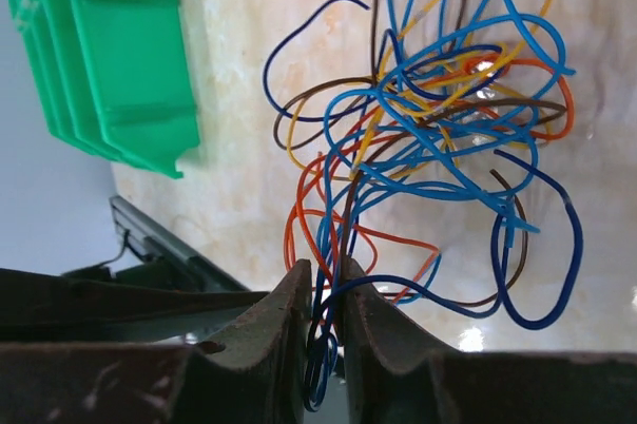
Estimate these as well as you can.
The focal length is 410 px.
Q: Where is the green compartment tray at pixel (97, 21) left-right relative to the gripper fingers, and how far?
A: 17.2 centimeters left
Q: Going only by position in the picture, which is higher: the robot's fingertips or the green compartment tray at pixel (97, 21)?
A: the green compartment tray at pixel (97, 21)
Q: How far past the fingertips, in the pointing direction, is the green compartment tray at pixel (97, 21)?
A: 21.8 centimeters
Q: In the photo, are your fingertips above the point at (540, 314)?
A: yes
